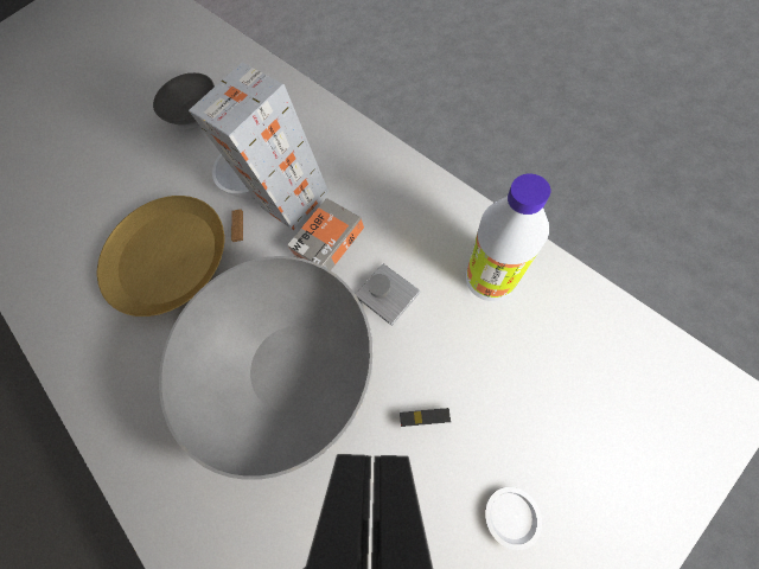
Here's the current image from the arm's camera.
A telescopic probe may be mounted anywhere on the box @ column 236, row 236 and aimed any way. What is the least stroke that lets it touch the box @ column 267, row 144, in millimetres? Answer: 30 millimeters
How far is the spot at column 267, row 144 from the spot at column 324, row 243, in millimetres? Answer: 136 millimeters
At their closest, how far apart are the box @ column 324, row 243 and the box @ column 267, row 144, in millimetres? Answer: 23 millimeters
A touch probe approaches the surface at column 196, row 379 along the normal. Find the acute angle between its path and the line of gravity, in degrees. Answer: 57°
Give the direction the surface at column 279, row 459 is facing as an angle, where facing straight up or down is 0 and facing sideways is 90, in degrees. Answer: 60°
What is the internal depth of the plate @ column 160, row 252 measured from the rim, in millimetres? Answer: 13 millimeters
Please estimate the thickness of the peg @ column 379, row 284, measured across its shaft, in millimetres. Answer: 28 millimeters
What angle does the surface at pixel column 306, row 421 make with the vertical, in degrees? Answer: 53°
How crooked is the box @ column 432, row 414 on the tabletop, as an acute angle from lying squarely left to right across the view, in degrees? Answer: 5°
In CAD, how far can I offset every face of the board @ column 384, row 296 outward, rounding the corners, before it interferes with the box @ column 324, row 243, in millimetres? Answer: 51 millimeters
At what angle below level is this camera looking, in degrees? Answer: 68°
